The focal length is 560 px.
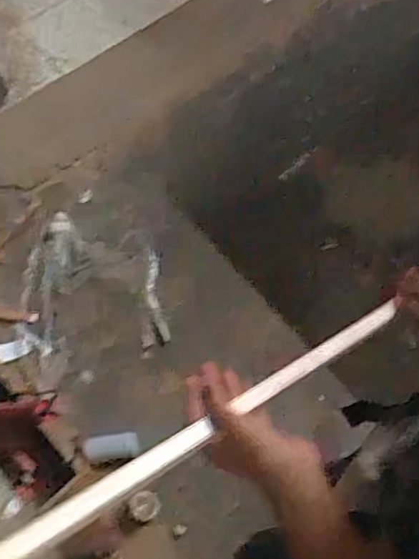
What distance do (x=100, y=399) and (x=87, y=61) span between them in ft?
4.145

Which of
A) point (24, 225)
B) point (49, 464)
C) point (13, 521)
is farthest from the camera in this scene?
point (24, 225)

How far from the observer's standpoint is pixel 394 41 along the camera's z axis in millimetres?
1937

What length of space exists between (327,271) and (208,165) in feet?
1.700

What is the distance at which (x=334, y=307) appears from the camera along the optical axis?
6.062 ft

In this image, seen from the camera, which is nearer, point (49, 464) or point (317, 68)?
point (49, 464)

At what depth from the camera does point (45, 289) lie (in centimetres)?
168.7

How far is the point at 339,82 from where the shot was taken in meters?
1.940

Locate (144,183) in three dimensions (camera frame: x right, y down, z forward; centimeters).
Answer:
(-20.4, -30.3, 180.5)

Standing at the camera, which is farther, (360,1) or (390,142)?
(360,1)

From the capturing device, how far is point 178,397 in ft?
5.126

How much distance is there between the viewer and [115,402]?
4.969 ft

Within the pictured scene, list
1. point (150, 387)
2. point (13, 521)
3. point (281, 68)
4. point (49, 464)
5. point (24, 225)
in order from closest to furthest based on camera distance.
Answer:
point (13, 521), point (49, 464), point (150, 387), point (24, 225), point (281, 68)

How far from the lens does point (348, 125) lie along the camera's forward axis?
190.8 centimetres

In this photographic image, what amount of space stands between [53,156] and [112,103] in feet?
1.053

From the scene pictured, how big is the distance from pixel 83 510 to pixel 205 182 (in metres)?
1.506

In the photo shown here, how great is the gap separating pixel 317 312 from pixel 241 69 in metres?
0.942

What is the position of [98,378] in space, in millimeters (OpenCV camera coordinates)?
(-310, 276, 1564)

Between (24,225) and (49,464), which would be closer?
(49,464)

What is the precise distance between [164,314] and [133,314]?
0.094 meters

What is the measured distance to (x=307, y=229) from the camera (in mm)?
1882

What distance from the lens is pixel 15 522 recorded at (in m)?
0.635

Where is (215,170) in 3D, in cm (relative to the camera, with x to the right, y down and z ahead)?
(2.0, -35.4, 186.3)
